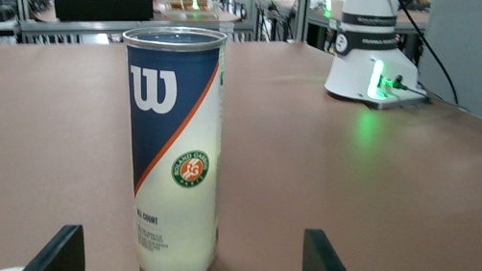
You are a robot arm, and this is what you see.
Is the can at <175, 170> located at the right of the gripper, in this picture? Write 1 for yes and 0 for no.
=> 0
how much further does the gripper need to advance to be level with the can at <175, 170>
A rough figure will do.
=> Approximately 11 cm
